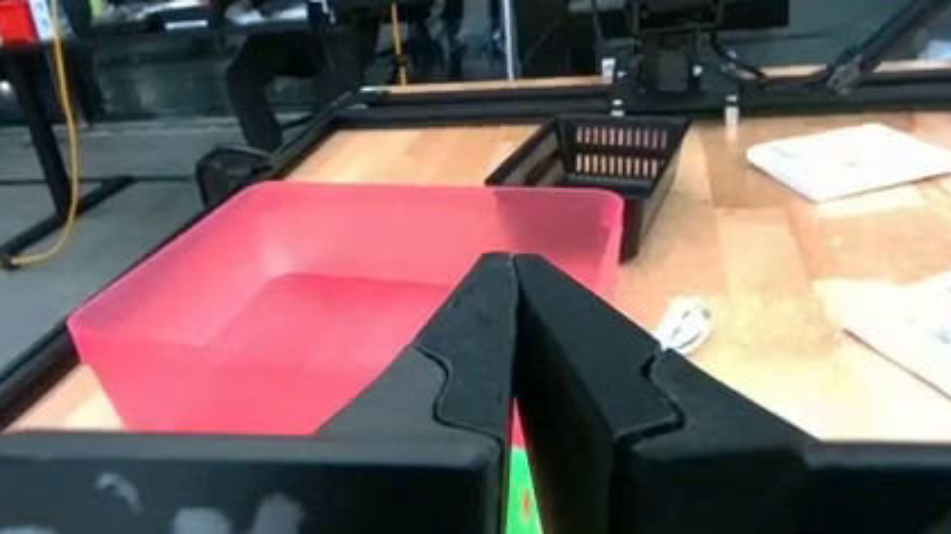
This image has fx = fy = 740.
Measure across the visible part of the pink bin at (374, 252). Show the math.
True span ≈ 25.8 cm
Opposite edges: (108, 392), (540, 187)
Apparent span = √((540 - 108)² + (392 - 187)²) = 478 px
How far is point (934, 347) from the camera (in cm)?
36.3
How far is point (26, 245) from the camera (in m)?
2.83
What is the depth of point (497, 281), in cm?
9.3
